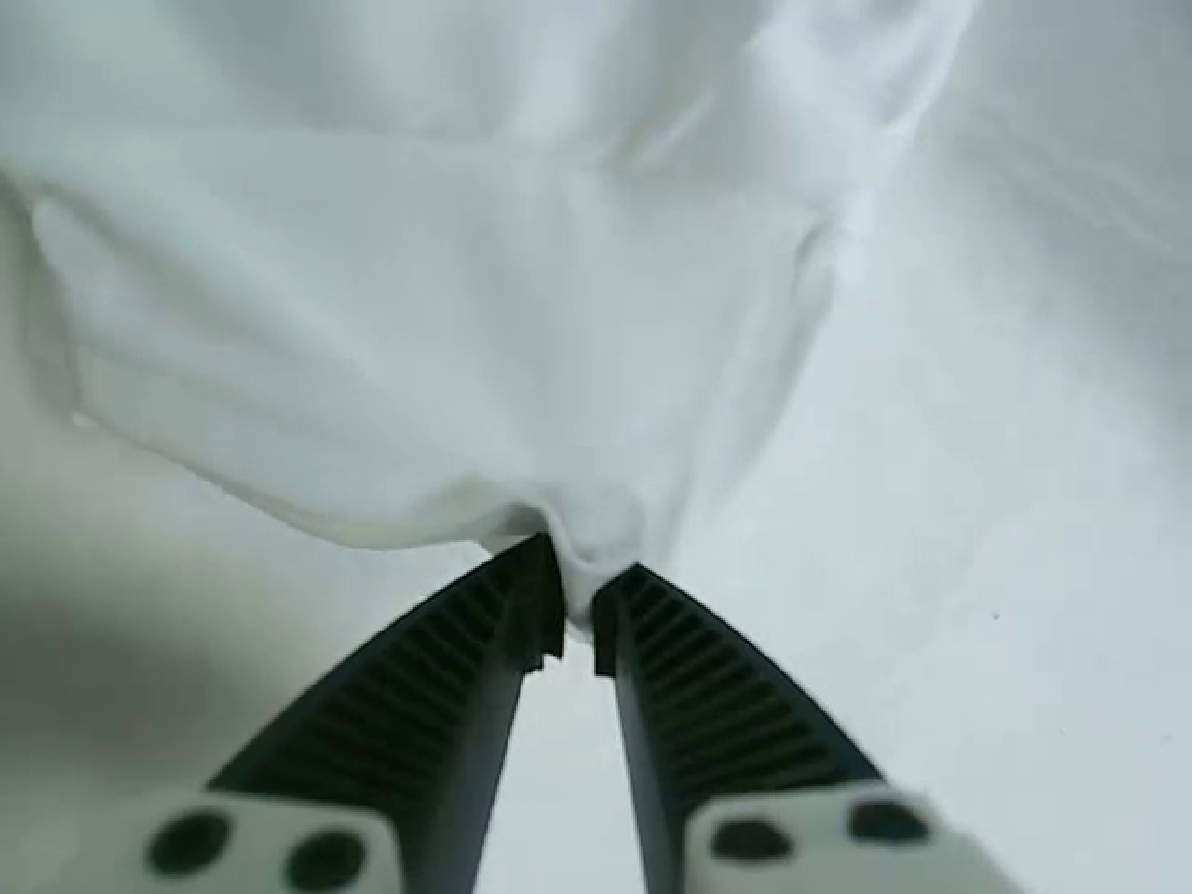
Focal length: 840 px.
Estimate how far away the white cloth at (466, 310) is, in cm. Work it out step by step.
Actual size ≈ 14.2 cm
Opposite edges: (36, 310), (822, 310)
Size in the image = 822 - 36 = 786 px
Distance = focal length × actual size / size in the image = 840 × 14.2 / 786 = 15.2 cm
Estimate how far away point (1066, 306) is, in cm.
16.3
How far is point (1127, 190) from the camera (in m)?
0.158
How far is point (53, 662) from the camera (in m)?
0.170
